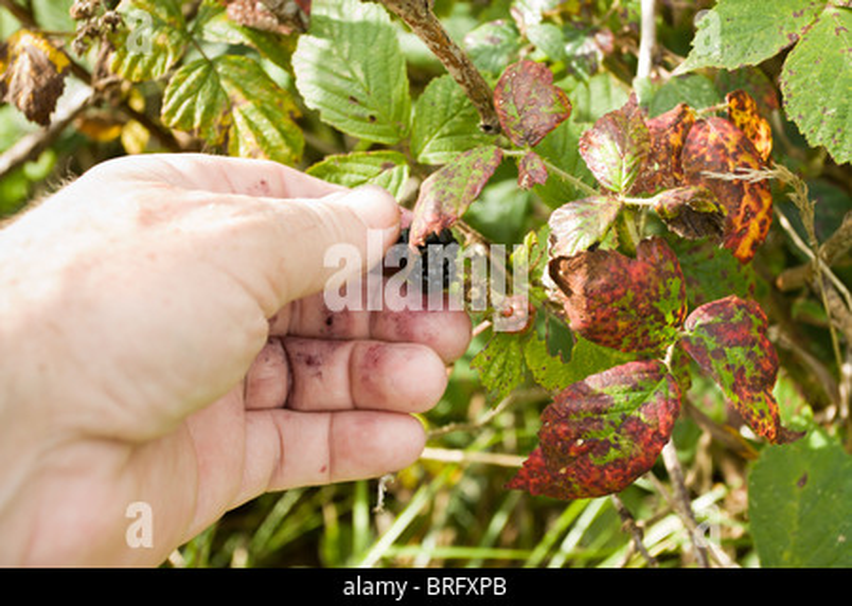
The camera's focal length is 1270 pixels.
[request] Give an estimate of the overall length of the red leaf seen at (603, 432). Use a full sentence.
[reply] The estimated length of the red leaf seen at (603, 432) is 4.7 cm.
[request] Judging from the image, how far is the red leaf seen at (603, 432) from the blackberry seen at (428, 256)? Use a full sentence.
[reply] The straight-line distance between the red leaf seen at (603, 432) and the blackberry seen at (428, 256) is 7.3 cm.
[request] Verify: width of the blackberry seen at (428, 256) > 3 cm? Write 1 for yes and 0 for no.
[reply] 0
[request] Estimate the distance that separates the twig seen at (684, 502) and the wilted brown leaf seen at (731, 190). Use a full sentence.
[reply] The 3D distance between the twig seen at (684, 502) and the wilted brown leaf seen at (731, 190) comes to 11.3 cm.
